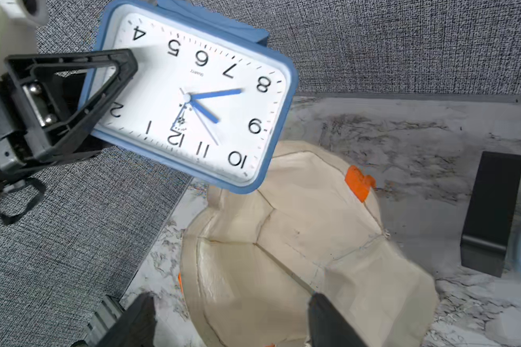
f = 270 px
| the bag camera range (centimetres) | 50.8 |
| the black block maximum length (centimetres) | 15.9 |
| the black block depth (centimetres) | 35.0 |
